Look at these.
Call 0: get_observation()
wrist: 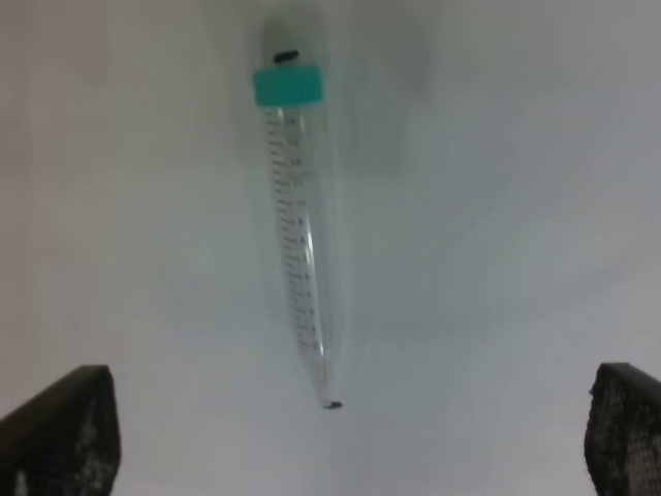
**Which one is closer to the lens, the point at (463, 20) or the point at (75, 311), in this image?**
the point at (463, 20)

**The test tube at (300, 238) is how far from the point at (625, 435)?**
~0.134 m

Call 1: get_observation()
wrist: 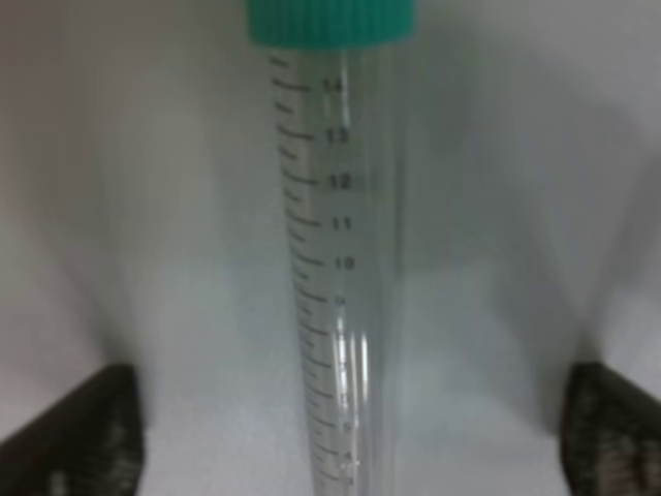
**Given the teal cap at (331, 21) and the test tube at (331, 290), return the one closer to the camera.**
the teal cap

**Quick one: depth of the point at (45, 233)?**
~0.107 m

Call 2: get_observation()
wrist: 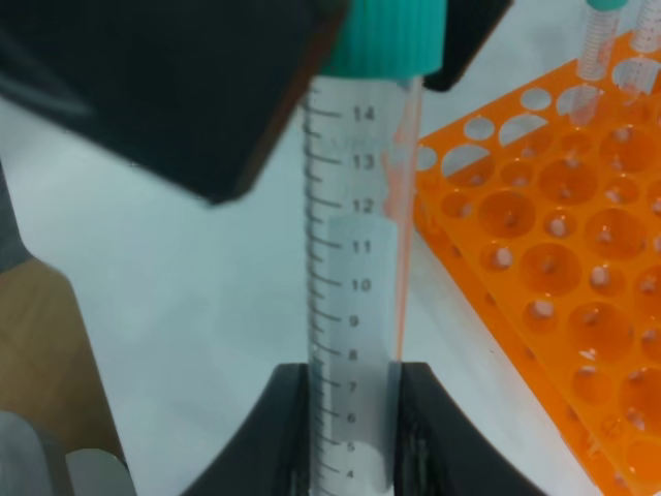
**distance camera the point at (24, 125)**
~0.471 m

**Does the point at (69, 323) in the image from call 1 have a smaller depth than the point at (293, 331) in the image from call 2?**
yep

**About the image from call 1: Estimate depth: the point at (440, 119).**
~0.097 m

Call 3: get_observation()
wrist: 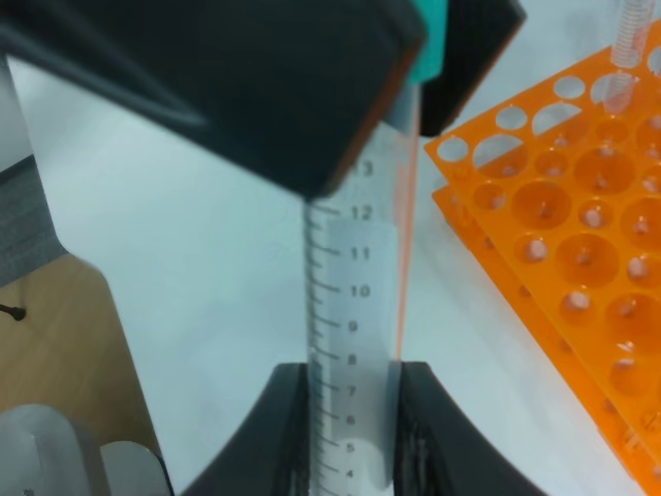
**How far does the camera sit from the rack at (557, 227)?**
~0.309 m

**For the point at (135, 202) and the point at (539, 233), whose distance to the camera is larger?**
the point at (135, 202)

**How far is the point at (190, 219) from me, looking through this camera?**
~0.412 m

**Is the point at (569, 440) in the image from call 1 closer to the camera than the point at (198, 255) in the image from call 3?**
yep

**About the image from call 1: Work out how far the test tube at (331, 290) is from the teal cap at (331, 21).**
~0.044 m

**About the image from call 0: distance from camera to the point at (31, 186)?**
~0.222 m

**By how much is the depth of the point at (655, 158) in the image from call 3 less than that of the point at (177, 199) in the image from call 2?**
0.093 m

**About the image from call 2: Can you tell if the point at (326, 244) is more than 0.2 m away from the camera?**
nope

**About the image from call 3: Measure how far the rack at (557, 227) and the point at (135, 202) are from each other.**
~0.274 m

